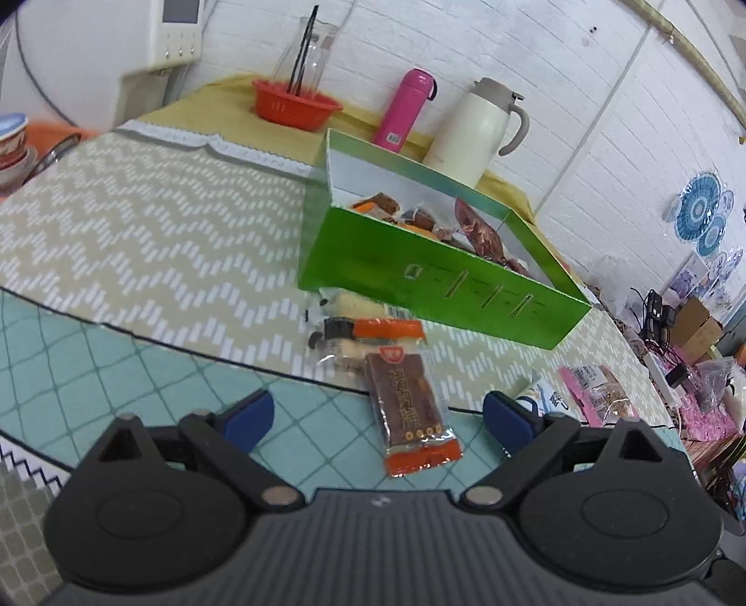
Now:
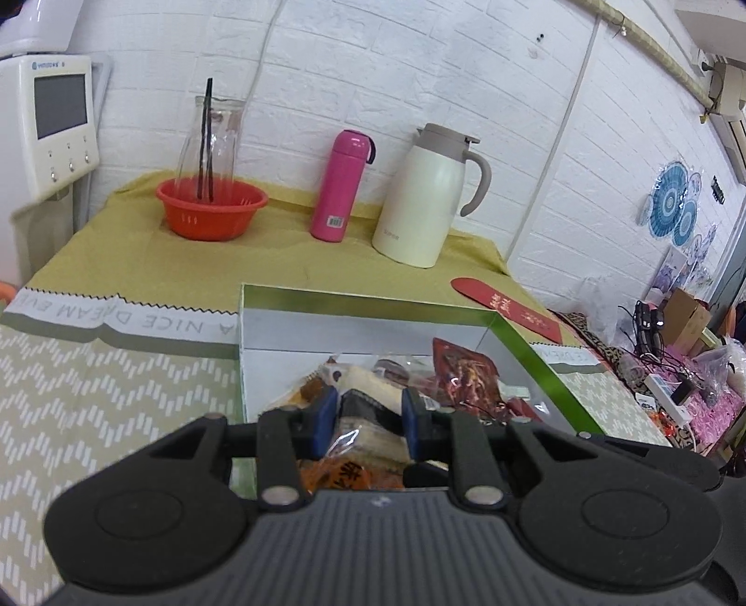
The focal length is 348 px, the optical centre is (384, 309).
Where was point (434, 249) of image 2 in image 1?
[472, 176]
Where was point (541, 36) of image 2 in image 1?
[594, 29]
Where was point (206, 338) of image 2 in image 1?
[285, 170]
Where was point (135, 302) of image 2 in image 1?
[231, 141]
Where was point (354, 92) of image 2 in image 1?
[427, 42]
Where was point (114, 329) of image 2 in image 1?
[214, 150]
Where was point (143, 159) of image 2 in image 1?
[239, 62]
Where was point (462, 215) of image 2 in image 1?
[500, 155]
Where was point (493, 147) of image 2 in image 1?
[538, 112]
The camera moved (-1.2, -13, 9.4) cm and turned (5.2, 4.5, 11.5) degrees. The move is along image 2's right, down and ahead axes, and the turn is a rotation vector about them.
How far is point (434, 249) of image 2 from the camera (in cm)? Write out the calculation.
Same point in image 1: (472, 176)
Lens distortion: too large to triangulate
Estimated depth ≈ 62.5 cm
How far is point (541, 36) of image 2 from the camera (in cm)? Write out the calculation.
Same point in image 1: (594, 29)
Lens distortion: too large to triangulate
Estimated depth ≈ 52.6 cm
